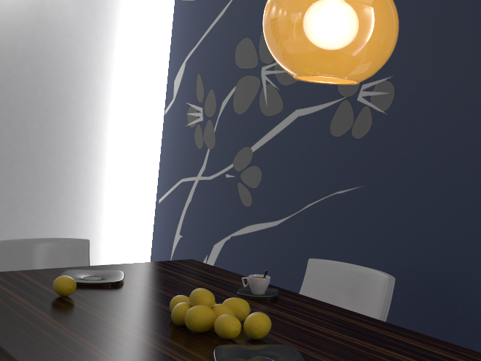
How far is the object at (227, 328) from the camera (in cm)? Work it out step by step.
Edge pixels: (213, 326), (241, 326)
Real span ~ 7.9 cm
Apparent span = 241 - 213 = 28 px
Focal length ~ 650 px
Distance = focal length * real span / apparent span = 650 * 7.9 / 28 = 183.4 cm
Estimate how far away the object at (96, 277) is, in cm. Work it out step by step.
Edge pixels: (61, 274), (124, 276)
Real span ~ 24.1 cm
Apparent span = sqrt((124 - 61)**2 + (276 - 274)**2) = 63 px
Distance = focal length * real span / apparent span = 650 * 24.1 / 63 = 248.7 cm
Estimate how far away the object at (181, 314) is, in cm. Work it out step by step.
Edge pixels: (181, 302), (181, 325)
Real span ~ 7.0 cm
Apparent span = 325 - 302 = 23 px
Distance = focal length * real span / apparent span = 650 * 7.0 / 23 = 197.8 cm
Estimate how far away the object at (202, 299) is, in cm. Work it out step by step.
Edge pixels: (189, 298), (214, 298)
Real span ~ 7.8 cm
Apparent span = 214 - 189 = 25 px
Distance = focal length * real span / apparent span = 650 * 7.8 / 25 = 202.8 cm
